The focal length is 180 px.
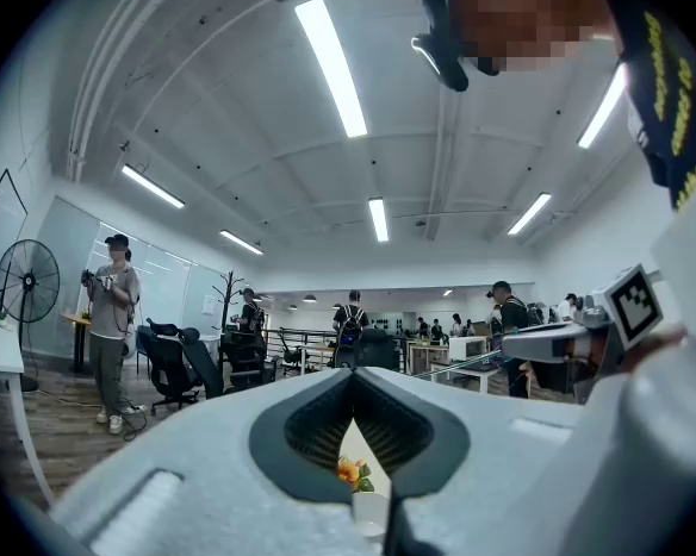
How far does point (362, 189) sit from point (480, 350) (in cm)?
319.6

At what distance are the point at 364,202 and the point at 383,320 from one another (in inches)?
126.35

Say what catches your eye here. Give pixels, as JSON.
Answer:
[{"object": "flower", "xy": [352, 470]}, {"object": "cup", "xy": [368, 511]}]

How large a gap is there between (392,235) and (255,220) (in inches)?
136.84

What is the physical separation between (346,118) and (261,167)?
2152mm

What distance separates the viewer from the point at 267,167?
2.728 meters

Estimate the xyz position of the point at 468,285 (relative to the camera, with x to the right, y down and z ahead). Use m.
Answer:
(2.879, 0.158, 3.785)

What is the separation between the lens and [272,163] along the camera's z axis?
2.658m

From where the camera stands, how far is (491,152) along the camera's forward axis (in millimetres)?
1941

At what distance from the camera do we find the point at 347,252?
188.94 inches

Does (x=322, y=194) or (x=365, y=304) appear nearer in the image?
(x=322, y=194)

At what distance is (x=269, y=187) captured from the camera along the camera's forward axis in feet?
10.486

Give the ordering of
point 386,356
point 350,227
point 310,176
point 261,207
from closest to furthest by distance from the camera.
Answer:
point 386,356 → point 310,176 → point 261,207 → point 350,227

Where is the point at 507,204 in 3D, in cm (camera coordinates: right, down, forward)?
(324.3, -155.3, 280.3)

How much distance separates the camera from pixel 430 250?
4.241 m

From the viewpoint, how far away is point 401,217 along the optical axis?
2966mm

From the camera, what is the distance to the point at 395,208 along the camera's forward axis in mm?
3568

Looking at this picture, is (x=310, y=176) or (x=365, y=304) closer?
(x=310, y=176)
